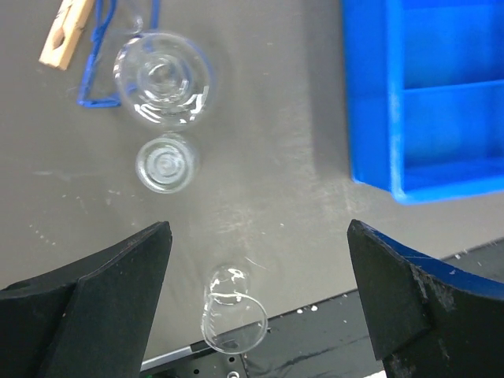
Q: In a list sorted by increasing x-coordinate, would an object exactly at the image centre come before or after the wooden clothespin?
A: After
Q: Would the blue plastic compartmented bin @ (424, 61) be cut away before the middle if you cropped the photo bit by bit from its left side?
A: No
